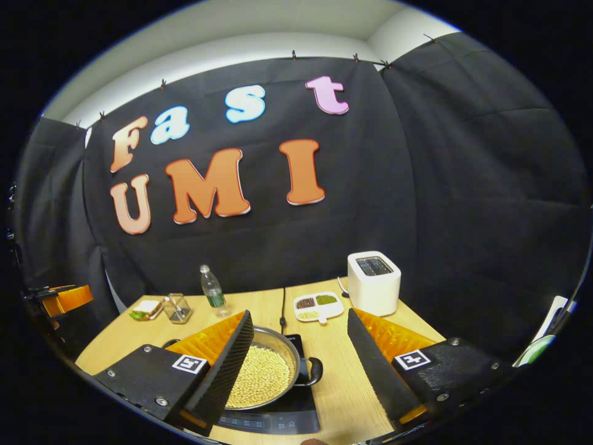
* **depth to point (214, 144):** 762 millimetres
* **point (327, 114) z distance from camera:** 787 millimetres
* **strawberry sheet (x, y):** No strawberry sheet in view
